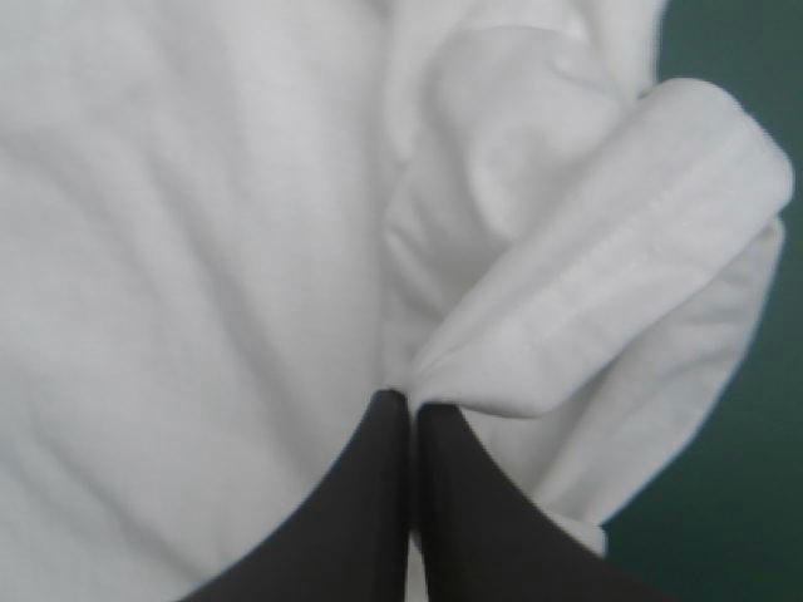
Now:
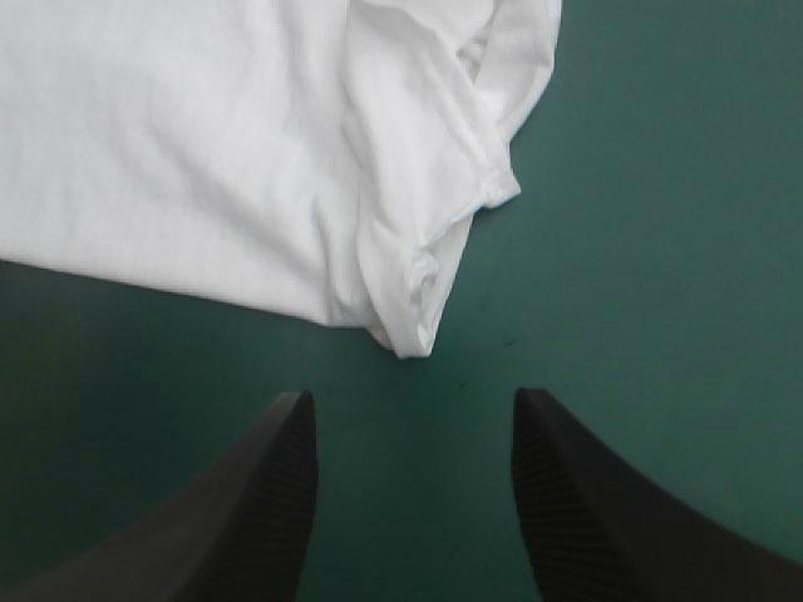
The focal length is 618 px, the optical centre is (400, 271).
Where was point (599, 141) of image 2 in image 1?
[773, 424]
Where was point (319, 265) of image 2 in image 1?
out of view
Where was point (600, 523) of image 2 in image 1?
on the gripper
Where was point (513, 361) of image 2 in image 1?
out of view
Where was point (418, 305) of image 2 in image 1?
out of view
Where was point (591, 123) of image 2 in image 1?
[757, 393]
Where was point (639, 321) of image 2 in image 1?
out of view
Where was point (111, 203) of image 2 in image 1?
[19, 550]
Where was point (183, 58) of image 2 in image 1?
[73, 332]
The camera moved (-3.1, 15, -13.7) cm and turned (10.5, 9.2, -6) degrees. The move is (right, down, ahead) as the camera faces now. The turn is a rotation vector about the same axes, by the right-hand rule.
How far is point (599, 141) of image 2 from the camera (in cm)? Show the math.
In image 1: (773, 424)
Lens distortion: small
Corrected for the turn = (773, 424) rotated by (-10.5, -9.2, 6) degrees = (645, 567)
Disparity in y = 567 − 141 = 426 px
Pixels from centre = 567 − 271 = 296 px
Depth = (focal length × move down − pixels from centre × move ahead) / disparity = (618 × 15 − 296 × (-13.7)) / 426 = (9270 − (-4055.2)) / 426 = 13325.2 / 426 = 31.3 cm
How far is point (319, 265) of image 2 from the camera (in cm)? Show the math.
In image 1: out of view, so can't triangulate
Depth ≈ 29.8 cm
